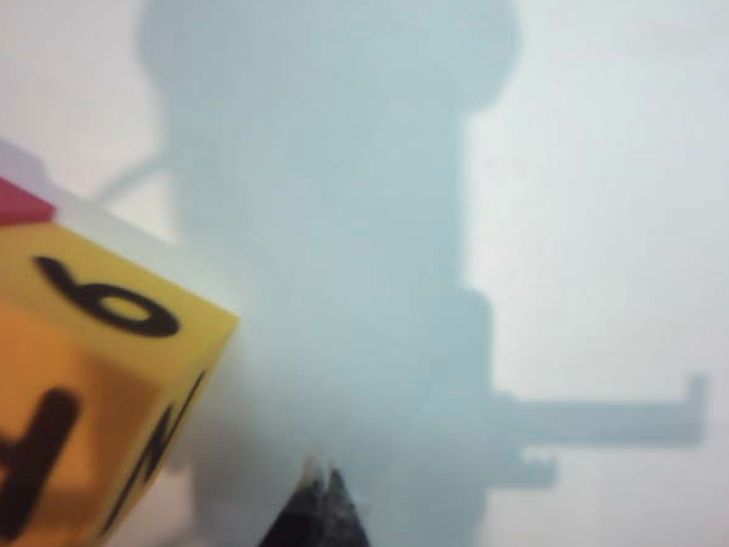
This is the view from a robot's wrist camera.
- Estimate the true distance between pixel (433, 176) and pixel (674, 445).
- 9.2 centimetres
- What's the range from the camera to pixel (674, 445)?
- 14.2 centimetres
- Is the camera more than 20 centimetres away from pixel (348, 266)? Yes or no?
- no
- Where along the depth axis is pixel (520, 487), counting from the camera?
- 14.6 centimetres
